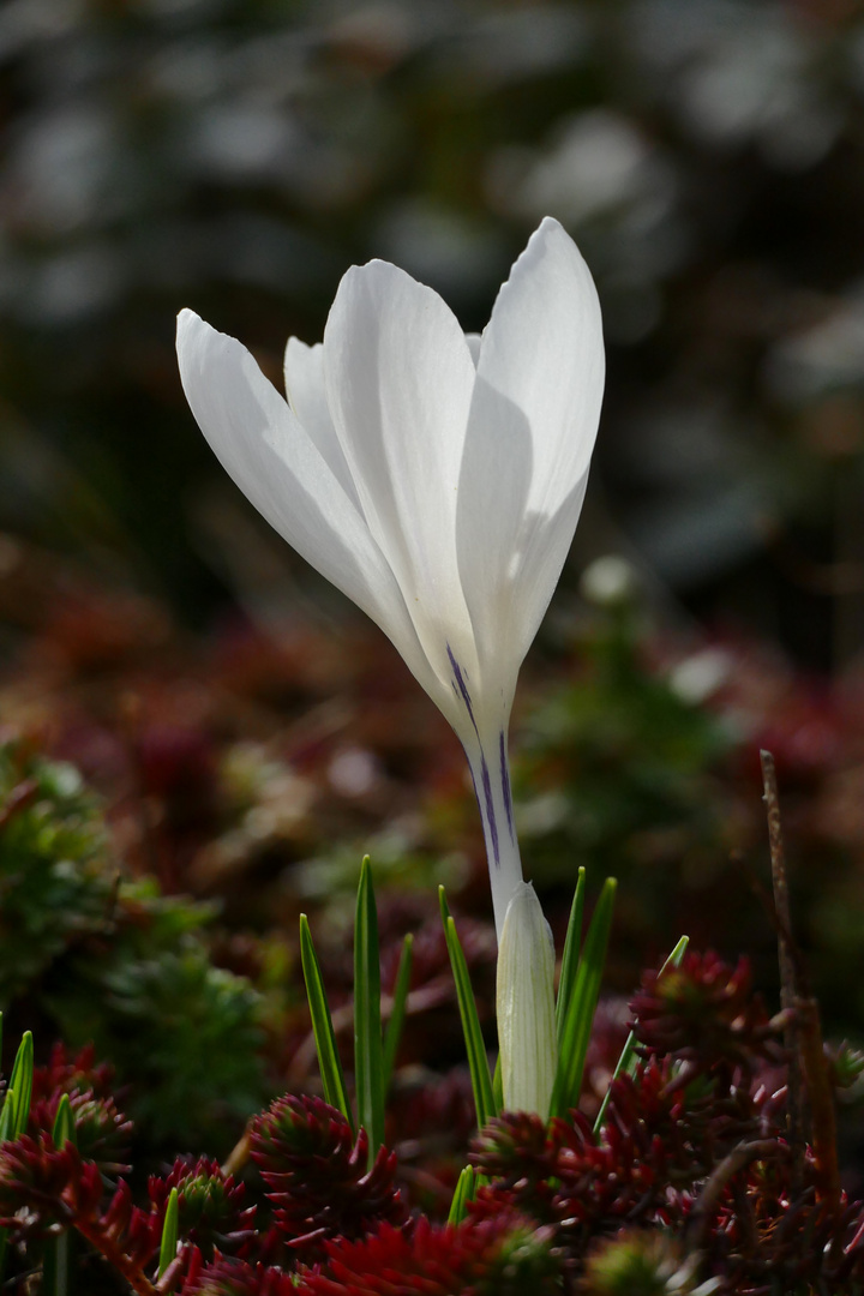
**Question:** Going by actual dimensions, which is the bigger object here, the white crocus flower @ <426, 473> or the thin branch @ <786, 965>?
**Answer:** the white crocus flower

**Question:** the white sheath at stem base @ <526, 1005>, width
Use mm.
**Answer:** around 5 mm

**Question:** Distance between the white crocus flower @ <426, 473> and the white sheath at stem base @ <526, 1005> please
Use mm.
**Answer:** around 52 mm

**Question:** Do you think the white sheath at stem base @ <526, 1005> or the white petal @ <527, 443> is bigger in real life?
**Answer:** the white petal

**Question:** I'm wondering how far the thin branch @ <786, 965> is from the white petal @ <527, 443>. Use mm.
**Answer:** around 54 mm

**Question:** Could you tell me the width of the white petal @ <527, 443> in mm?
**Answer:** around 12 mm

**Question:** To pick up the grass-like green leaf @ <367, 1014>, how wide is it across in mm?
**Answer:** around 3 mm

